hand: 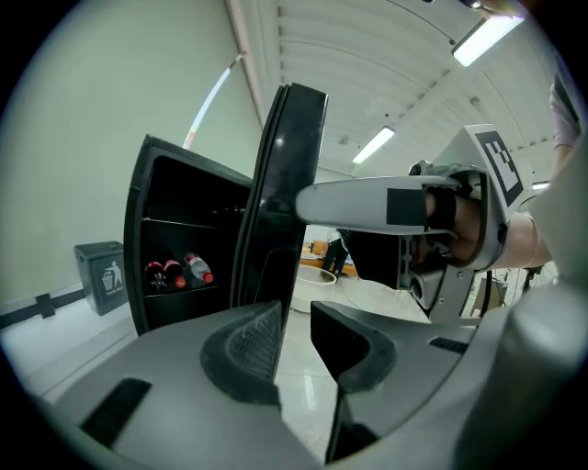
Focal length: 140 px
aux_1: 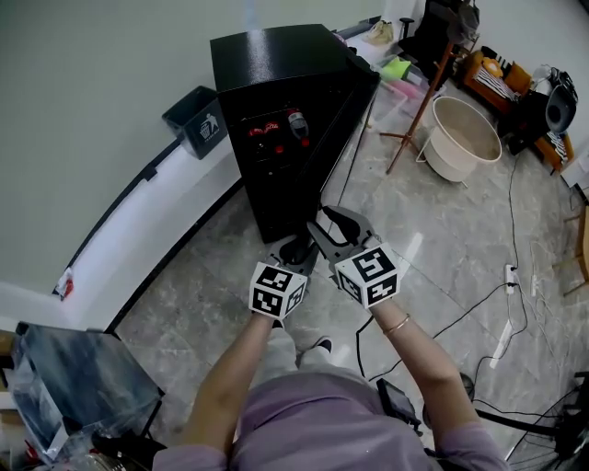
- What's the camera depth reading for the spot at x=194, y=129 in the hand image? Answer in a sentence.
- The depth at the spot at x=194, y=129 in the hand image is 0.79 meters.
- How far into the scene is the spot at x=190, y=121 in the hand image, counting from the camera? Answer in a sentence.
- Judging by eye, the spot at x=190, y=121 in the hand image is 0.72 meters from the camera.
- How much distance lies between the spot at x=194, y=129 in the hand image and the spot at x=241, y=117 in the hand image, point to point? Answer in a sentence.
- The estimated distance from the spot at x=241, y=117 in the hand image to the spot at x=194, y=129 in the hand image is 0.84 meters.
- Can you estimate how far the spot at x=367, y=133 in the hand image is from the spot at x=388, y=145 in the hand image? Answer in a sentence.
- In the real scene, the spot at x=388, y=145 in the hand image and the spot at x=367, y=133 in the hand image are separated by 0.52 meters, point to point.
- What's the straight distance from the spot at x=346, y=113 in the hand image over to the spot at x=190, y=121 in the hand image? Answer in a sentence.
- A string stretched from the spot at x=346, y=113 in the hand image to the spot at x=190, y=121 in the hand image would measure 2.20 meters.
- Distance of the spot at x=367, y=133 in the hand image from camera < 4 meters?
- Yes
